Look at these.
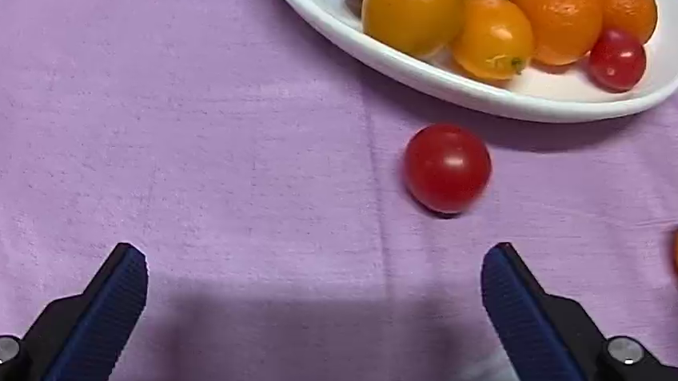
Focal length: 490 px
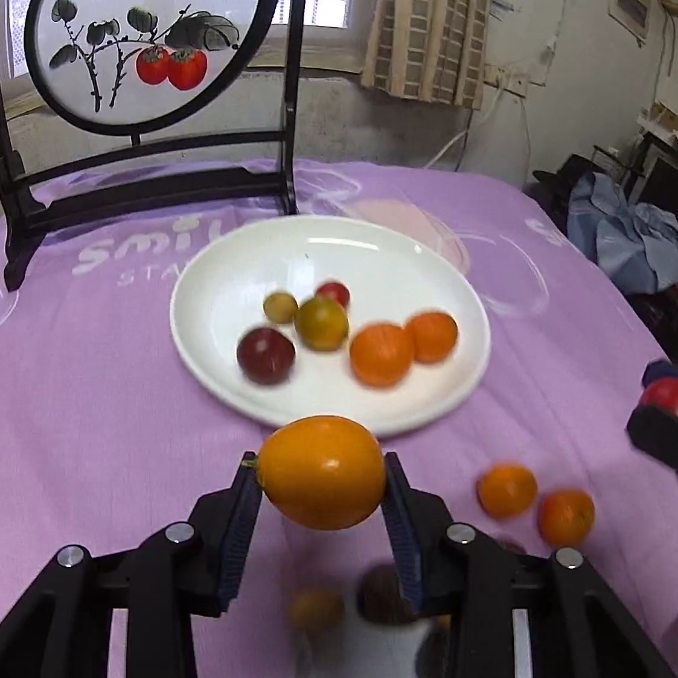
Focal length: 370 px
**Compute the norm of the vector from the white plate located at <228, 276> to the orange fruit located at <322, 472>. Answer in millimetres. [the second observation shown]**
263 mm

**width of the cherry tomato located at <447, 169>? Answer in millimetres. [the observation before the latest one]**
31 mm

